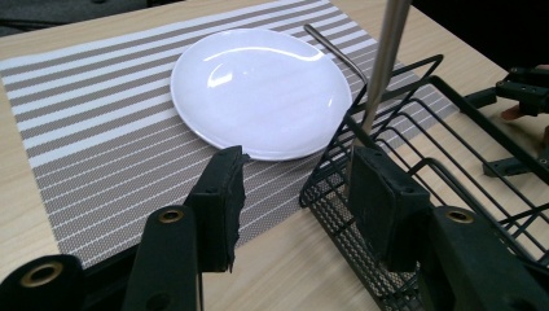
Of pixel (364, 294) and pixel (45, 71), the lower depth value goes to pixel (364, 294).
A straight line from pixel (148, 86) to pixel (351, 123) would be 24.9cm long.
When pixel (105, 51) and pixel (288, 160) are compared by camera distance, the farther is pixel (105, 51).
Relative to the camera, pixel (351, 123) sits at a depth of 15.0cm.
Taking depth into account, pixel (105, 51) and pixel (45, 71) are 6.4cm apart.
